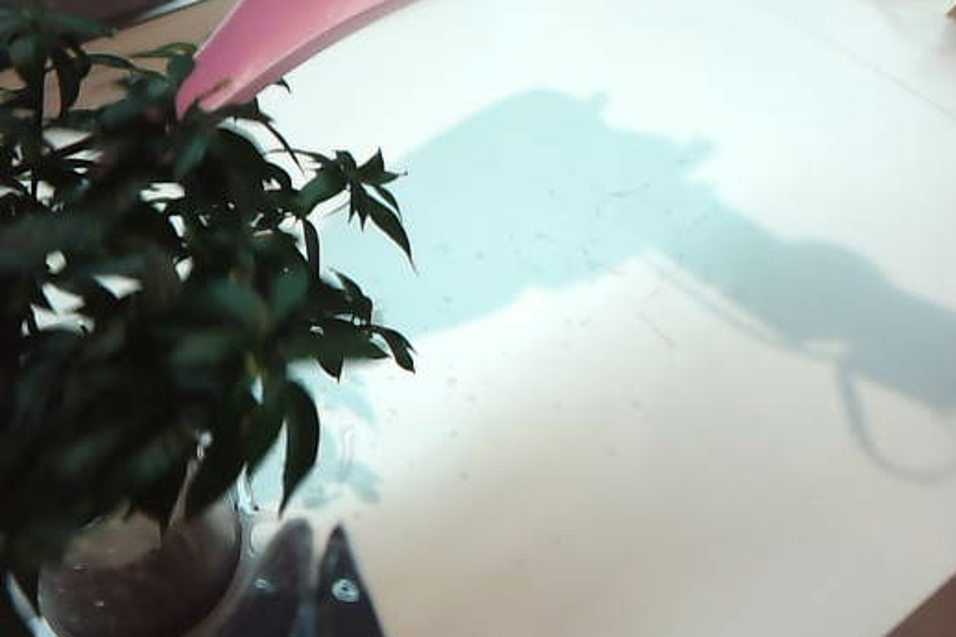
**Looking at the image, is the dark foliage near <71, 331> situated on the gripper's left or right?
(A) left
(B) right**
A

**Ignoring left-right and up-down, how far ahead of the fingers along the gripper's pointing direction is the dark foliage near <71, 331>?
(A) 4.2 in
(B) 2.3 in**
A

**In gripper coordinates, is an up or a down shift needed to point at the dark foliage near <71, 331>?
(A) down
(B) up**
A

